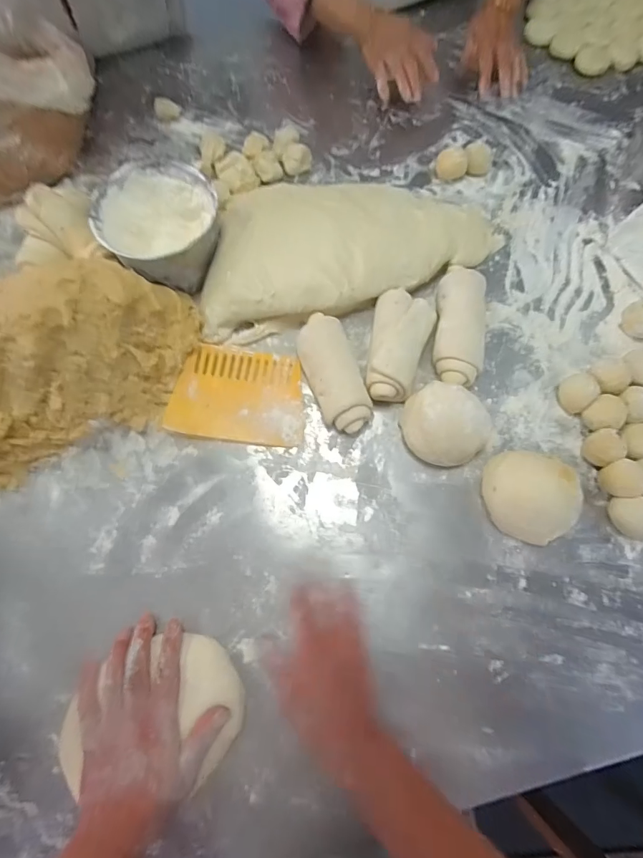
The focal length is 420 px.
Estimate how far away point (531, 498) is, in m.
0.438
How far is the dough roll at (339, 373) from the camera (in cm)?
51.6
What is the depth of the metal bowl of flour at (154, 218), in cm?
54.7
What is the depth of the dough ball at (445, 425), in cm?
48.9
